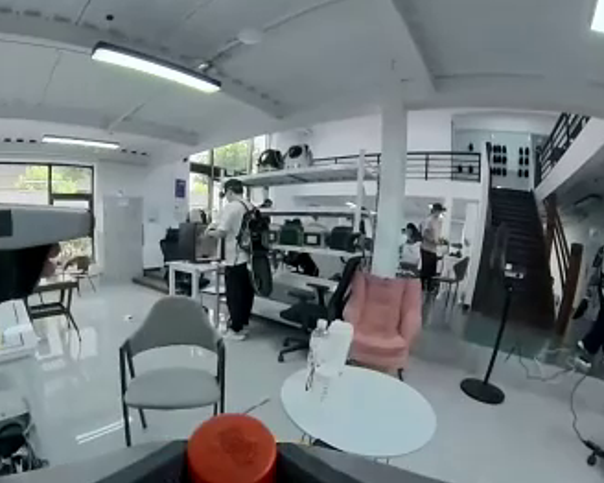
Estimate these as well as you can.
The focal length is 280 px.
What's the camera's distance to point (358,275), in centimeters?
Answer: It's 269.2 cm away.
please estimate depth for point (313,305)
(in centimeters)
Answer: Maybe 263.3 cm.
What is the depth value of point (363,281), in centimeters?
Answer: Depth: 267.7 cm.
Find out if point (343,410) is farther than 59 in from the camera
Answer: nope
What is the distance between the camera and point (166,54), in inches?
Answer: 94.9 in, roughly.
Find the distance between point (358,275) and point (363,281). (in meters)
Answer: My estimate is 0.073 m.
